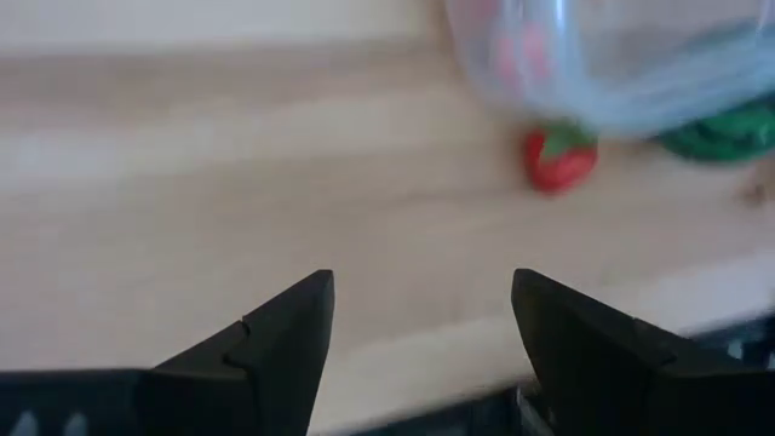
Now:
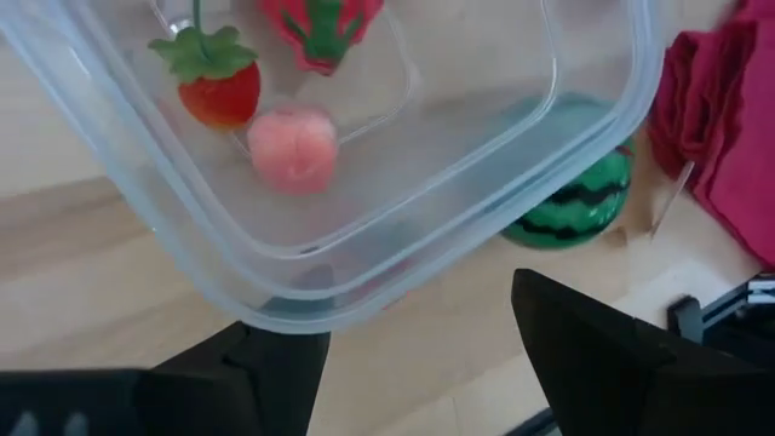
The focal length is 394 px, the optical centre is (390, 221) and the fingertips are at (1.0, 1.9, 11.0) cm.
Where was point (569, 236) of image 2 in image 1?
[745, 146]
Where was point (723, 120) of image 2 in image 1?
out of view
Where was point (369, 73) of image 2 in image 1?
out of view
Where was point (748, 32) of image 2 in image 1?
out of view
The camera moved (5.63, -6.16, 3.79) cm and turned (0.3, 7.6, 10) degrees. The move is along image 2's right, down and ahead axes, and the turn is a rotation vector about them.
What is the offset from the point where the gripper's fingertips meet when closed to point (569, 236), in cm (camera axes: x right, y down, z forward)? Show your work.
In image 1: (745, 146)
Lens distortion: small
Without the rotation = (745, 146) rotated by (-0.3, -7.6, -10) degrees = (644, 105)
Shift in y = 105 − 236 = -131 px
Pixels from centre = 105 − 221 = -116 px
Depth = (focal length × move down − pixels from centre × move ahead) ÷ shift = (394 × (-6.16) − (-116) × 3.79) ÷ (-131) = (-2427.04 − (-439.64)) ÷ (-131) = -1987.4 ÷ (-131) = 15.2 cm
Right of the camera = (x − centre x) × depth ÷ focal length = (569 − 390) × 15.2 ÷ 394 = 6.9 cm
Down from the camera = (y − centre y) × depth ÷ focal length = (236 − 221) × 15.2 ÷ 394 = 0.6 cm
From the fingertips = (right, down, depth) − fingertips = (6.9, 0.6, 15.2) − (1.0, 1.9, 11.0) = (5.9, -1.3, 4.2) cm
Between the fingers? no
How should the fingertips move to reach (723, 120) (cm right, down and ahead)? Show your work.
In image 1: out of view, so can't triangulate
Depth ≈ 19.4 cm
Right of the camera ≈ 16.7 cm
Down from the camera ≈ -5.1 cm
From the fingertips = (right, down, depth) − fingertips = (16.7, -5.1, 19.4) − (1.0, 1.9, 11.0) = (15.7, -7.0, 8.4) cm
Between the fingers? no
